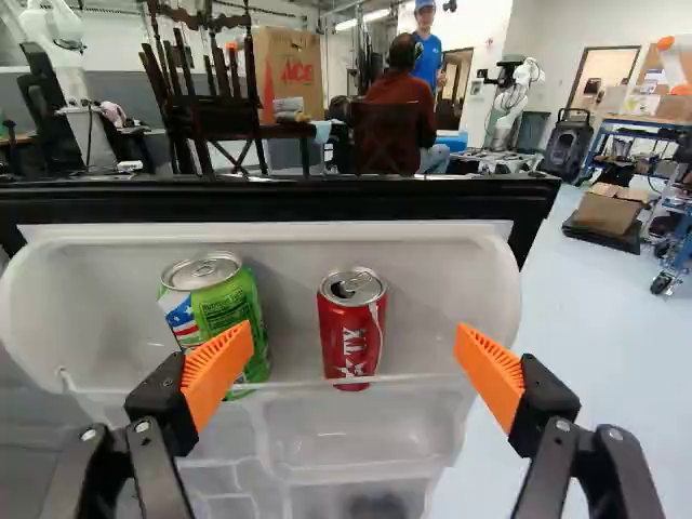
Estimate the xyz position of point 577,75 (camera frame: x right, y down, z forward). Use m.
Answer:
(4.695, -4.135, 5.316)

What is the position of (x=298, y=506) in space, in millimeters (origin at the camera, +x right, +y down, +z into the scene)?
(-87, 354, 380)

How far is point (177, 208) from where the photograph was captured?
0.194 meters

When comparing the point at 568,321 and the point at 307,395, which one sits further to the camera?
the point at 568,321

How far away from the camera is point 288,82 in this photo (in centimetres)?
203.6

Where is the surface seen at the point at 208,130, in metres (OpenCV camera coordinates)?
(-0.911, -0.853, 1.568)

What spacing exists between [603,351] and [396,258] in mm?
1384

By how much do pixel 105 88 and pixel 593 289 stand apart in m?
4.100

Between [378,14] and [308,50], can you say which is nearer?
[308,50]

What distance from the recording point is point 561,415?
0.369ft

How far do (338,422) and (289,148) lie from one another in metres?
3.905

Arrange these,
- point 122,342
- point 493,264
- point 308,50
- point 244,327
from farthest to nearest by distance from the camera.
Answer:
point 308,50, point 122,342, point 493,264, point 244,327

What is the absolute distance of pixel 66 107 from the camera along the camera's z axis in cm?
118.0

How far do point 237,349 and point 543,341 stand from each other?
1.357 metres

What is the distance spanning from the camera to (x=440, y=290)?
24.7cm

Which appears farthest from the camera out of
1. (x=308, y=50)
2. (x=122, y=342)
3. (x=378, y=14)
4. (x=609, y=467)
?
(x=378, y=14)

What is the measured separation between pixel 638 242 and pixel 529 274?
108.8 cm

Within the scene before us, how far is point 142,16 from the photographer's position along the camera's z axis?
5.075 meters

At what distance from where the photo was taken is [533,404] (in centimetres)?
11.0

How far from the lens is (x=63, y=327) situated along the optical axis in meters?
0.200

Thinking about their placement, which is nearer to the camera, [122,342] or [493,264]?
[493,264]

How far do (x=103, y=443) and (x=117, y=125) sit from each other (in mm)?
3053

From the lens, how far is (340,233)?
20.6 cm
